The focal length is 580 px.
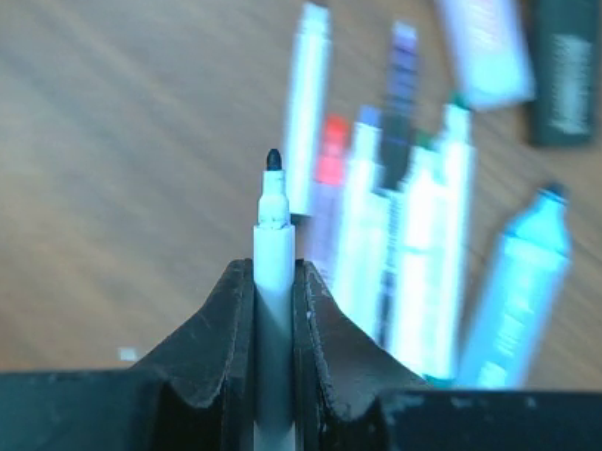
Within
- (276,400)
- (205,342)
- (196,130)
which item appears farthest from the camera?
(196,130)

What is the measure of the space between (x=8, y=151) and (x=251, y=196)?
0.10m

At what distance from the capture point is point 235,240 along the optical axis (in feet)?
0.74

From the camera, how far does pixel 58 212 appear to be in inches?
8.97

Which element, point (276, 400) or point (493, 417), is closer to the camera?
point (493, 417)

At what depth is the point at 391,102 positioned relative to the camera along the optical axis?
218 mm

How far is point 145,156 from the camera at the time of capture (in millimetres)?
225

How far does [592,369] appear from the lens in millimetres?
225

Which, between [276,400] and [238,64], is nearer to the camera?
[276,400]

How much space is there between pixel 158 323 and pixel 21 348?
58 mm

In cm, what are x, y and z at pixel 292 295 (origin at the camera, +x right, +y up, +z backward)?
(-0.2, -1.4, -11.9)

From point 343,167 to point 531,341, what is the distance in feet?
0.32

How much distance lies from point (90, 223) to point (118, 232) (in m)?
0.01

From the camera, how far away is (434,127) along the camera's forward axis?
220mm

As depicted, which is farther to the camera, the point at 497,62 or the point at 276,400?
the point at 497,62

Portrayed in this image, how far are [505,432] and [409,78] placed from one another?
0.20 meters

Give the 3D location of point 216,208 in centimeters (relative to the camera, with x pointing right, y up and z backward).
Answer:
(-3.3, 0.7, -22.6)

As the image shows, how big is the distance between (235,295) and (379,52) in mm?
138

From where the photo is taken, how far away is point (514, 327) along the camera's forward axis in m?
0.21

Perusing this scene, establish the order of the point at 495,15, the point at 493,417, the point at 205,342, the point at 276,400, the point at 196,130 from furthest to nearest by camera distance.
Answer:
the point at 196,130
the point at 495,15
the point at 276,400
the point at 205,342
the point at 493,417

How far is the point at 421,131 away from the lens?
21.8cm

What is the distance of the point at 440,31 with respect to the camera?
21.8cm

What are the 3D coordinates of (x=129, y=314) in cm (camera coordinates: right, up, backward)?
(-6.8, -3.5, -23.0)
